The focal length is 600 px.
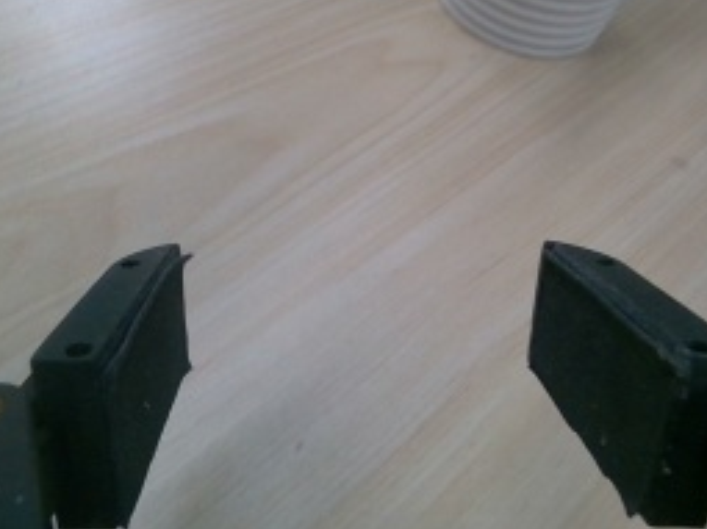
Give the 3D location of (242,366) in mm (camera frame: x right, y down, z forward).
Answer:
(-29, 27, 155)

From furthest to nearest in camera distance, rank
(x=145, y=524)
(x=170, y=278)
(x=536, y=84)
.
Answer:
(x=536, y=84) → (x=145, y=524) → (x=170, y=278)

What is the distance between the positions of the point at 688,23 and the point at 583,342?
259 millimetres

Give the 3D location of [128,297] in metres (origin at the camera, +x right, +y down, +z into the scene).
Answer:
(-0.032, 0.005, 0.084)

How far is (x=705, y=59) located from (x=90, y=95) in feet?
0.832

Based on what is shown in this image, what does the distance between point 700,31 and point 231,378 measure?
0.264 m

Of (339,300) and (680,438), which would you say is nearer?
(680,438)

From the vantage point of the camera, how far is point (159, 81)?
203 millimetres

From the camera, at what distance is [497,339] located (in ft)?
0.573

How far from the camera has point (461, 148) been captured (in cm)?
21.3

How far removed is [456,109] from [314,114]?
0.053m

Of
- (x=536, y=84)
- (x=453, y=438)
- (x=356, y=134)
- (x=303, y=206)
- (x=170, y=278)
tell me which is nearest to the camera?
(x=170, y=278)

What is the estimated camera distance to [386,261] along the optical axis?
182 mm

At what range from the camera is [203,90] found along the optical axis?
0.205 m

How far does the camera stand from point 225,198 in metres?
0.183

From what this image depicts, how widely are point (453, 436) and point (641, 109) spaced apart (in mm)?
161

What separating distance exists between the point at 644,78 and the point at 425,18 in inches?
3.66

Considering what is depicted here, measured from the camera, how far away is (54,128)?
0.184m

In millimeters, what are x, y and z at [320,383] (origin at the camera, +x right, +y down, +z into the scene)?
(-9, 31, 157)

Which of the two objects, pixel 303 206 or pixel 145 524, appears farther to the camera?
pixel 303 206

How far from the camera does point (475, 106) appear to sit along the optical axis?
0.740ft

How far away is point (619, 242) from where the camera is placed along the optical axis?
0.203m

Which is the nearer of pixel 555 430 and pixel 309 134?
pixel 555 430
